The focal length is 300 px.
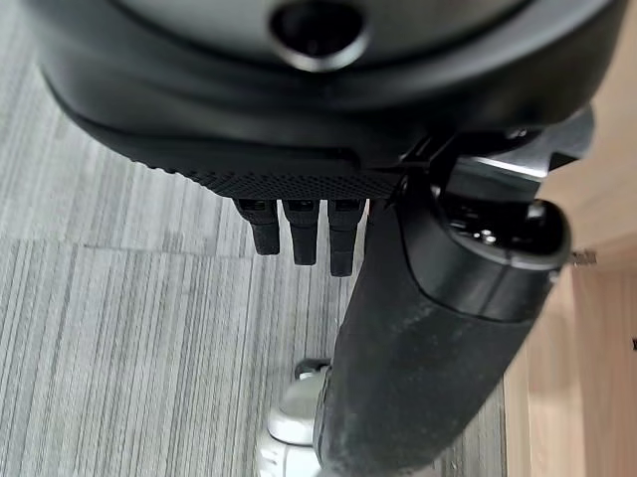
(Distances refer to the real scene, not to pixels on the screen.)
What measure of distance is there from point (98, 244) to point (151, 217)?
105 millimetres

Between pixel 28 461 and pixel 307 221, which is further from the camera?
pixel 28 461

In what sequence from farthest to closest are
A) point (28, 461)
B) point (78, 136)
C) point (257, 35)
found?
point (78, 136) → point (28, 461) → point (257, 35)

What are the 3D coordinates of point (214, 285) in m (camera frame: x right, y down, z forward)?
(-0.223, 0.068, 0.573)

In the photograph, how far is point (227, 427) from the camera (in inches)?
20.85

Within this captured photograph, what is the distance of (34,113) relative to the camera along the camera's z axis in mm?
596

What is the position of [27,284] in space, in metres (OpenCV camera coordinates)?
(-0.545, 0.063, 0.537)

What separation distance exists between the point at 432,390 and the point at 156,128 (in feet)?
0.236

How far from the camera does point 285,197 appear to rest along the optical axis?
0.295 feet

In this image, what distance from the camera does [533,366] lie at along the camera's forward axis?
0.529 meters

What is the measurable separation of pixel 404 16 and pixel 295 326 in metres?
0.571

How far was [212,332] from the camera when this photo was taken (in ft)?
1.827

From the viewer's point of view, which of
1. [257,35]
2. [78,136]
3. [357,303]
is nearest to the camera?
[257,35]

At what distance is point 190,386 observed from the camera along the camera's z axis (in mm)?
536

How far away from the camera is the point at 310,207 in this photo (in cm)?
12.8

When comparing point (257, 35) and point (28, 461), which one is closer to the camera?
point (257, 35)

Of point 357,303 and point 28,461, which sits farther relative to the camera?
point 28,461

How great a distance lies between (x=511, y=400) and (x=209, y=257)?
62.1 cm

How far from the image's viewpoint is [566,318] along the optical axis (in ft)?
1.806

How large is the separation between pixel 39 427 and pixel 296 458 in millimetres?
549

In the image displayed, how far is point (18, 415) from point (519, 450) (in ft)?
2.801

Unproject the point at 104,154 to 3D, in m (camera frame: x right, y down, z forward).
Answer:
(-0.449, -0.188, 0.596)

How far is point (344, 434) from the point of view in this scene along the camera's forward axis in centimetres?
8.7
